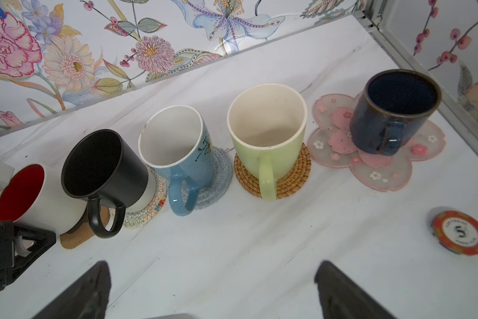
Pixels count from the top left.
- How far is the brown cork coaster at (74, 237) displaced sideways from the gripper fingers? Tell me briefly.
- Close to 21.8 centimeters left.
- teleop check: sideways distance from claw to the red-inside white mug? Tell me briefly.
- It comes to 22.1 centimeters left.
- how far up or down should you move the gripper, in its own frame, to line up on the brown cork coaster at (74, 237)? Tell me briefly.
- It's 18.0 centimeters down.
